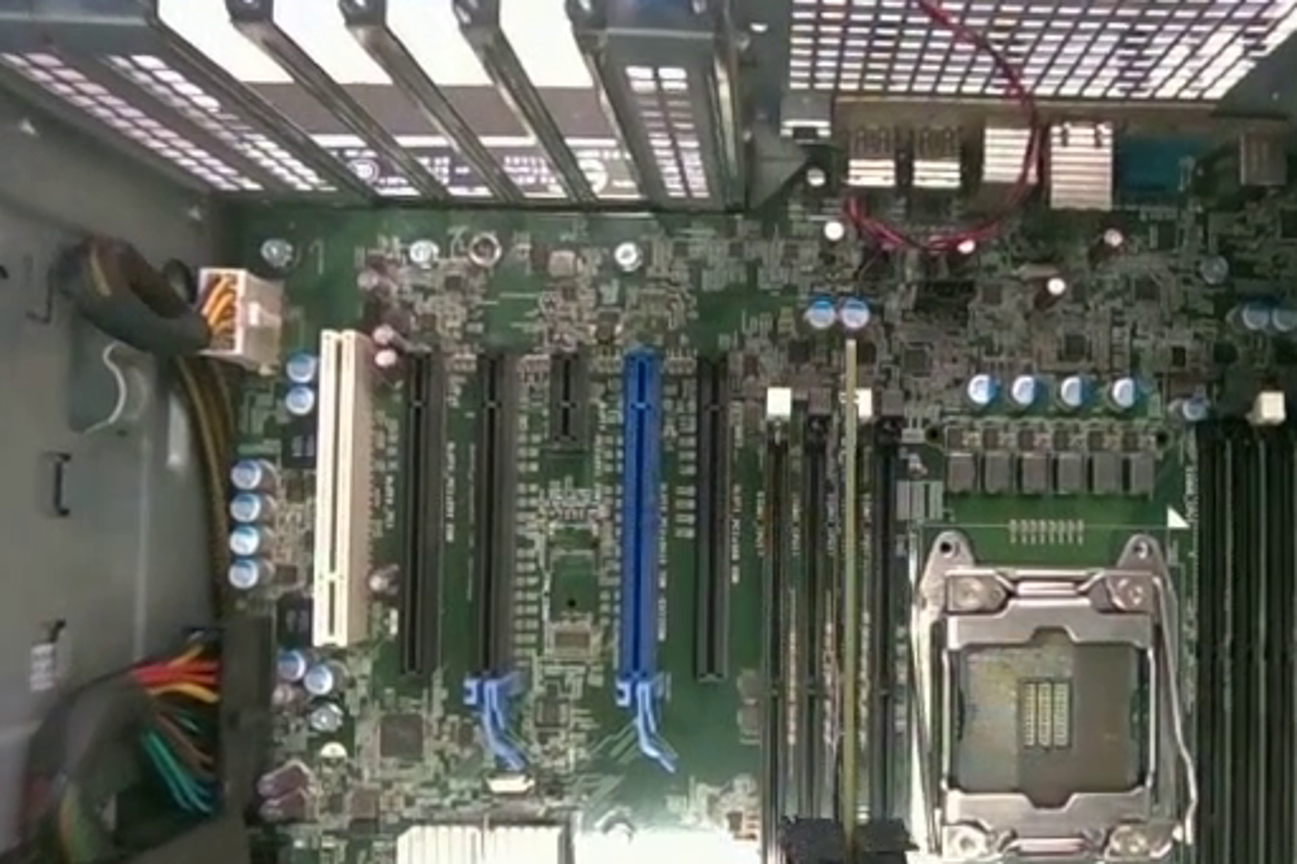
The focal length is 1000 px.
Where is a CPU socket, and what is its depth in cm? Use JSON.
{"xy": [1050, 758], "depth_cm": 28.3}
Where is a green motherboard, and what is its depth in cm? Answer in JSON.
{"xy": [865, 411], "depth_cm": 27.0}
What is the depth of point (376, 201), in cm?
28.3
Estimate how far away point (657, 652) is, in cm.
28.2
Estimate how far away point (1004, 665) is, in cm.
28.4
